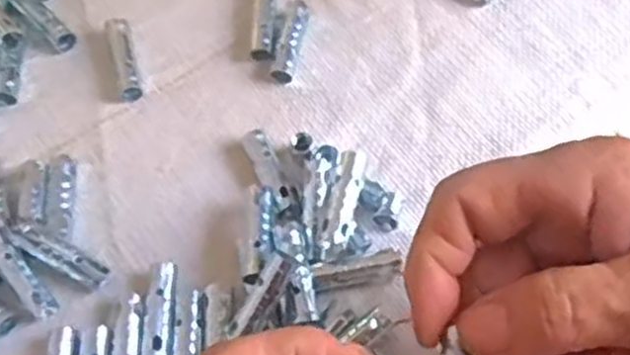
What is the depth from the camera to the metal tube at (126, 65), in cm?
34.1
